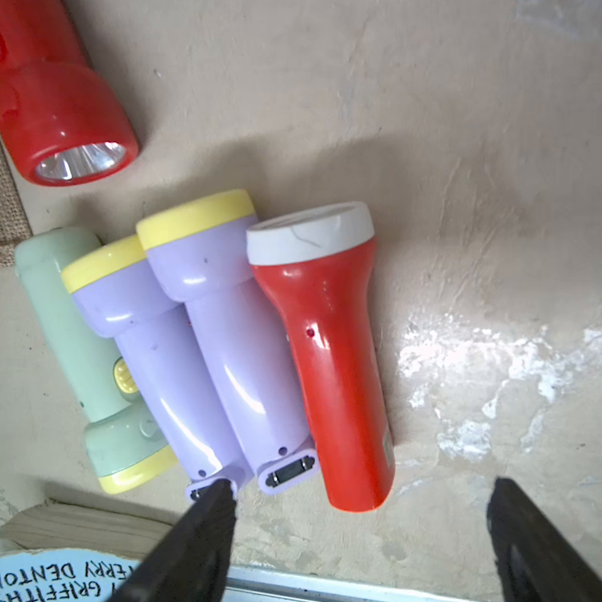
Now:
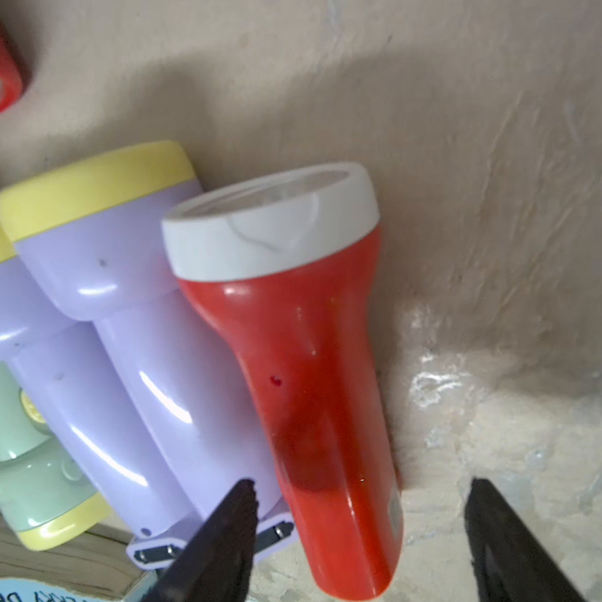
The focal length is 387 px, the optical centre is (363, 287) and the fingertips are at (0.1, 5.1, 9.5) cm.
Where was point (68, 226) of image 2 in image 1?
[183, 239]
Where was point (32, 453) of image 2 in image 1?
[117, 416]
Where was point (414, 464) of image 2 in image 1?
[402, 422]
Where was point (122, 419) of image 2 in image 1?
[193, 380]
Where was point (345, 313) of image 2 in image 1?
[354, 290]
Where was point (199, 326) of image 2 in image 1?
[257, 305]
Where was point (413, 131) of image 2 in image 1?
[395, 182]
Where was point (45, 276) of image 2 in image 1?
[163, 272]
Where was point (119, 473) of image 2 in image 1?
[185, 425]
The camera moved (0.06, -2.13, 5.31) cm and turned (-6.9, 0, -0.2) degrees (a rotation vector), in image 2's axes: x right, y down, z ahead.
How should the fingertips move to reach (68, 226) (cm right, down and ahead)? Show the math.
Same point in image 1: (183, 239)
Lens distortion: small
Without the rotation = (183, 239) rotated by (6.9, 0, 0.2) degrees = (179, 190)
Shift in x = 179 - 68 = 111 px
Pixels from centre = 179 - 363 = -184 px
Depth = (focal length * move right - pixels from centre * move ahead) / shift = (387 * 0.06 - (-184) * 5.31) / 111 = (23.22 - (-977.04)) / 111 = 1000.26 / 111 = 9.0 cm
Right of the camera = (x - centre x) * depth / focal length = (68 - 363) * 9.0 / 387 = -6.9 cm
Down from the camera = (y - centre y) * depth / focal length = (226 - 287) * 9.0 / 387 = -1.4 cm
From the fingertips = (right, down, depth) - fingertips = (-6.9, -1.4, 9.0) - (0.1, 5.1, 9.5) = (-7.0, -6.5, -0.5) cm
Is that point where the fingertips would close? no
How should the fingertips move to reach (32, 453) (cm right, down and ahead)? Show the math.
Same point in image 1: (117, 416)
Lens distortion: small
Without the rotation = (117, 416) rotated by (6.9, 0, 0.2) degrees = (124, 365)
Shift in x = 124 - 32 = 92 px
Pixels from centre = 124 - 363 = -239 px
Depth = (focal length * move right - pixels from centre * move ahead) / shift = (387 * 0.06 - (-239) * 5.31) / 92 = (23.22 - (-1269.09)) / 92 = 1292.31 / 92 = 14.0 cm
Right of the camera ≈ -12.0 cm
Down from the camera ≈ 5.6 cm
From the fingertips = (right, down, depth) - fingertips = (-12.0, 5.6, 14.0) - (0.1, 5.1, 9.5) = (-12.1, 0.5, 4.5) cm
Is that point where the fingertips would close? no
